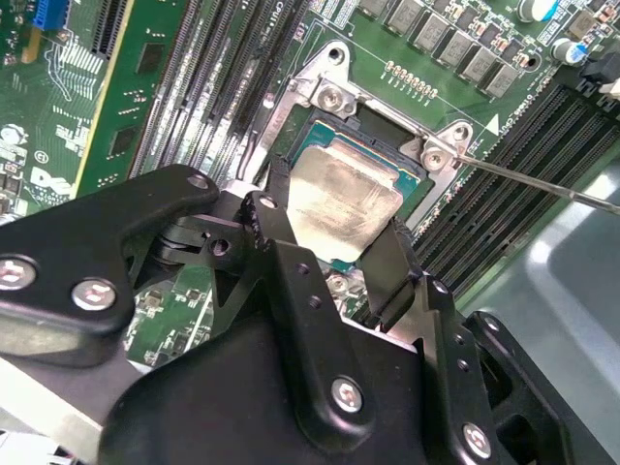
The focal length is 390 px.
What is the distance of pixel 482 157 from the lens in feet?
0.499

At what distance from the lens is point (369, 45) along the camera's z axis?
5.12 inches

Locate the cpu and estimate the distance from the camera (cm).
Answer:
(349,218), 14.8 cm

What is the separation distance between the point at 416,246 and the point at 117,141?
0.414 feet

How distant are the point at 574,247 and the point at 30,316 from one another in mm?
185

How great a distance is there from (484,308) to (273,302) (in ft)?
0.466

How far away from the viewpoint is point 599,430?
0.402 feet

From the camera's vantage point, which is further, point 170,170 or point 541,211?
point 541,211

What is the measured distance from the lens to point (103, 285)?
6.2 centimetres

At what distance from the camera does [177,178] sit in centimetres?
10.1

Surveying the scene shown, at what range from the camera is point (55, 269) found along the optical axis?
6.0cm

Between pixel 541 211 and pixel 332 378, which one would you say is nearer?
pixel 332 378

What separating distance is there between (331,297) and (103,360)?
0.044 meters

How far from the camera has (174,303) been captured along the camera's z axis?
19.1 cm

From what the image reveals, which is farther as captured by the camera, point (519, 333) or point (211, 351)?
point (519, 333)

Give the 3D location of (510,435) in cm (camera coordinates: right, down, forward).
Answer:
(4.9, 4.9, 9.2)

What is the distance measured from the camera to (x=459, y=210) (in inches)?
6.34

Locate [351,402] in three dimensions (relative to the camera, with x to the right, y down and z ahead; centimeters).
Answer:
(0.7, 2.7, 6.1)
